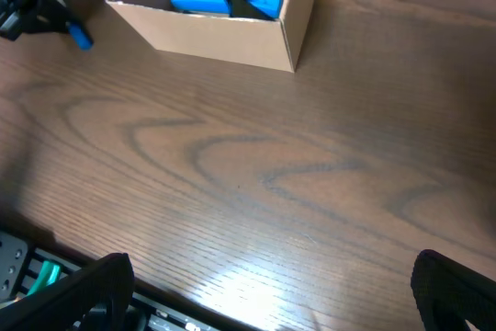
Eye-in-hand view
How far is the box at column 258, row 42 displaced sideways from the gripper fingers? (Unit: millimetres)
left: 12
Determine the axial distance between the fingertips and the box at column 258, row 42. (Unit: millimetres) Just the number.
253
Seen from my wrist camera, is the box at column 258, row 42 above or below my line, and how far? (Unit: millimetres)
up: 58
